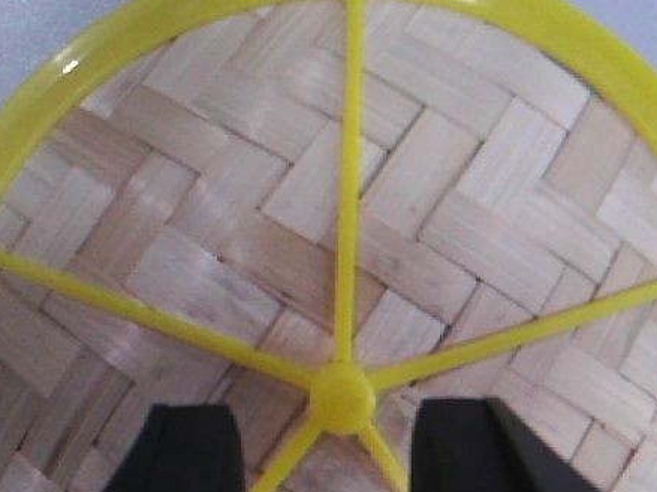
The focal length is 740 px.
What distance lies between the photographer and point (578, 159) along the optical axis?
0.181 meters

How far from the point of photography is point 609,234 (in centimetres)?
17.9

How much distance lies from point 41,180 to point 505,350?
0.118m

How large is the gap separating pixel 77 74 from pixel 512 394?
0.131 m

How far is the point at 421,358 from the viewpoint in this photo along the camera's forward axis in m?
0.165

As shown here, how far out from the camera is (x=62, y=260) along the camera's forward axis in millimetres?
175

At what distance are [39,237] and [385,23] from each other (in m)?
0.100

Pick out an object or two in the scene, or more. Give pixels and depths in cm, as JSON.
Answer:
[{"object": "woven yellow-rimmed lid", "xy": [334, 247], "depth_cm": 16.7}]

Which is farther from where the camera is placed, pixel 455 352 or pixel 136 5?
pixel 136 5

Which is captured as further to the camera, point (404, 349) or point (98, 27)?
point (98, 27)

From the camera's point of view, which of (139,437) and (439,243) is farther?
(439,243)

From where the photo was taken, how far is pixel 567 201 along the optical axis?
0.178 meters

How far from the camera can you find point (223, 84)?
180 mm

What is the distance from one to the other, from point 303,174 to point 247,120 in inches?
0.77

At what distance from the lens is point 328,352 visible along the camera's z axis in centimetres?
16.2

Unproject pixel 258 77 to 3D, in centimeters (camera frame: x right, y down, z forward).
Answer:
(-1.7, -4.1, 18.0)

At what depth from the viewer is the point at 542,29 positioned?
187 mm

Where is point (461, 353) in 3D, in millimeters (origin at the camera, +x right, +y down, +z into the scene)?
(30, 24, 166)
